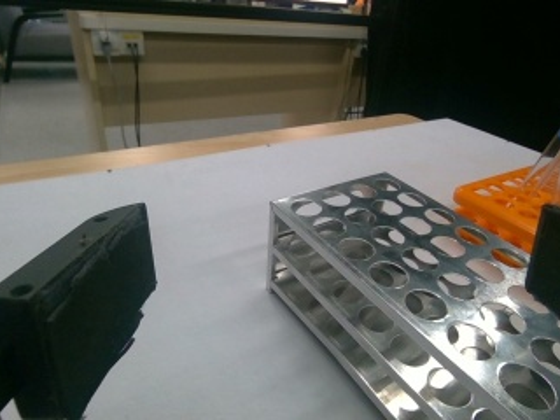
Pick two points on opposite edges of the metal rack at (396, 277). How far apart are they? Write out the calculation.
True size ≈ 11.5 cm
Edges: (369, 395), (524, 254)
Size in pixels = √((524 - 369)² + (395 - 254)²) = 210 px
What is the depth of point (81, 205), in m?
0.341
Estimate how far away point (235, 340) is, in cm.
22.7
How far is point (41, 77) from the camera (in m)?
3.375
